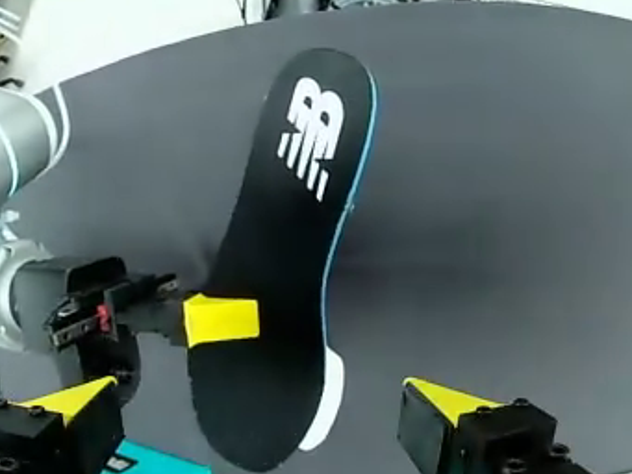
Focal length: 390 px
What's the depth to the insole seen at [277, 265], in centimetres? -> It's about 21cm away.
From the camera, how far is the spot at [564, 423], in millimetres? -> It's 392mm away.
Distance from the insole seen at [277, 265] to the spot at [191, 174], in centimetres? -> It's about 39cm.
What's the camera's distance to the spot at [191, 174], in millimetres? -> It's about 546mm away.
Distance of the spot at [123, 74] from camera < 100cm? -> Yes
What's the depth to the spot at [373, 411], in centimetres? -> Estimated at 45cm.
